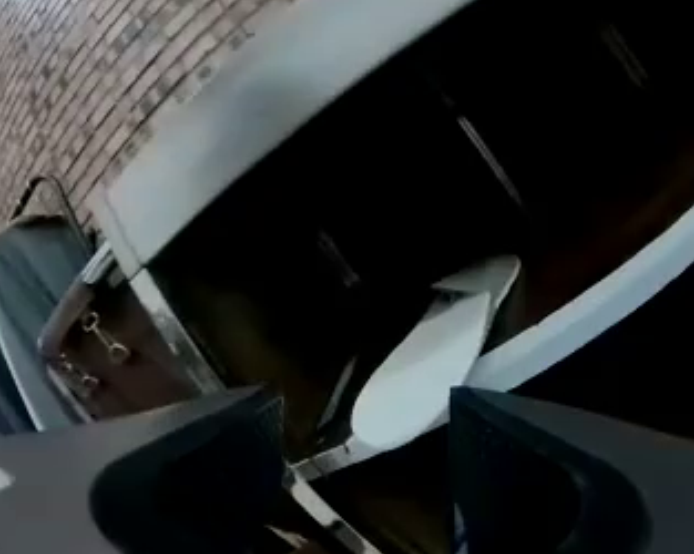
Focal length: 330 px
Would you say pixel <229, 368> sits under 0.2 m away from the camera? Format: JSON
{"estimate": false}
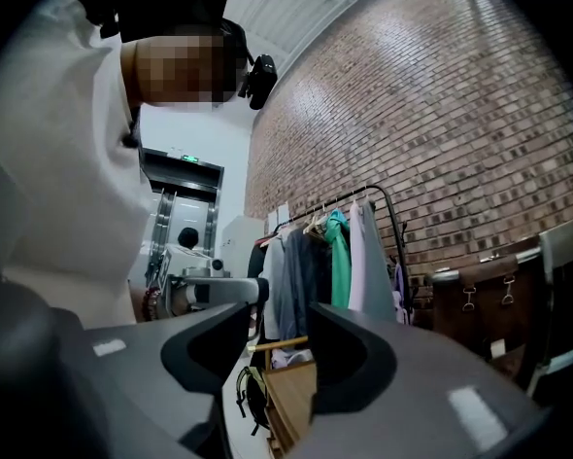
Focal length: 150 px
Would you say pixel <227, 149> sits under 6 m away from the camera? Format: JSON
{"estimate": true}
